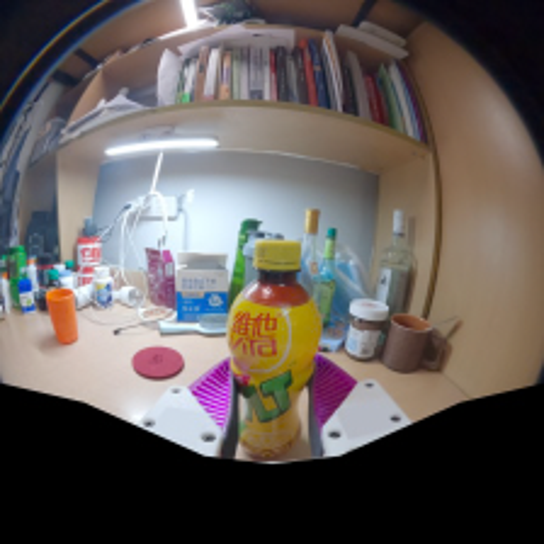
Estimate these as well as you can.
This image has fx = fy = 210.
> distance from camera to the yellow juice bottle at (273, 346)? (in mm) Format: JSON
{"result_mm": 91}
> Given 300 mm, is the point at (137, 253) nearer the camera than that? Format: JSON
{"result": false}
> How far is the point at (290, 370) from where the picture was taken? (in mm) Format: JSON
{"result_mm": 96}
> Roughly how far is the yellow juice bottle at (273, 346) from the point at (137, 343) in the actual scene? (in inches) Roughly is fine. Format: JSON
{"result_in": 14}
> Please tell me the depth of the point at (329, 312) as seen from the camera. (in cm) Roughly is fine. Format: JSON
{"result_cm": 50}
